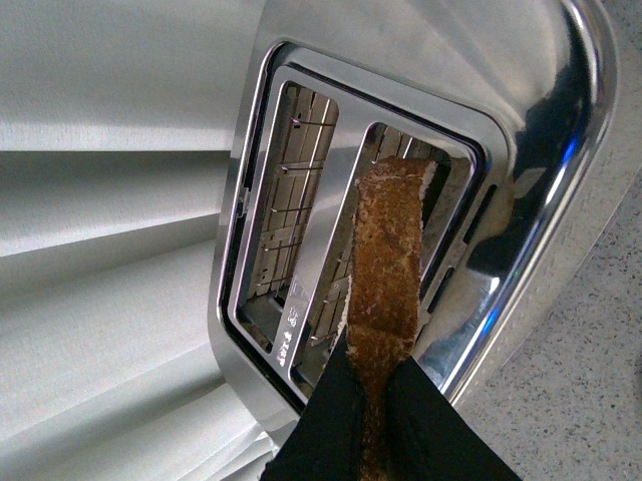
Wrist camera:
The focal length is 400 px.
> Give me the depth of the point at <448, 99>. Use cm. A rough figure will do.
~12 cm
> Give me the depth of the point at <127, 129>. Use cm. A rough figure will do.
~23 cm
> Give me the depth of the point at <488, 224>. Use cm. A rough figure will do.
~12 cm
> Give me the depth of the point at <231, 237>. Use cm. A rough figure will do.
~22 cm
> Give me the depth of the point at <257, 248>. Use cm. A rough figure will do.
~22 cm
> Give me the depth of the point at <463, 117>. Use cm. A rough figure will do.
~12 cm
